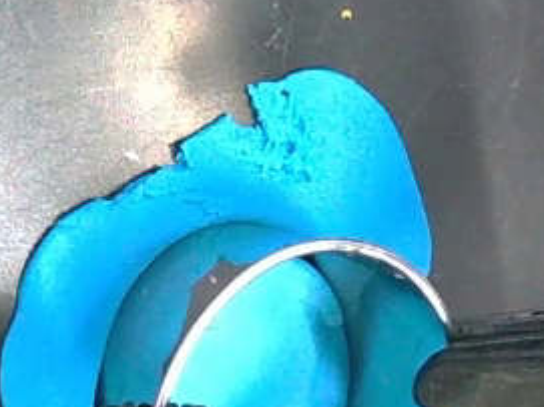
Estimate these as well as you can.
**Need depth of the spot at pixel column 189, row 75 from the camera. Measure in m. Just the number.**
0.151

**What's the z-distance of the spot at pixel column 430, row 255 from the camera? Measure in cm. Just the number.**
18.5

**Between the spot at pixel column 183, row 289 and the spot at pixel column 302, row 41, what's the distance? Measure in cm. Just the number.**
5.3

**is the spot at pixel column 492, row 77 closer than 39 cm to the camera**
yes

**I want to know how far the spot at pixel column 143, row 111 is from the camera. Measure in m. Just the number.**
0.147

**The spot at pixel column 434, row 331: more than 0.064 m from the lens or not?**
yes

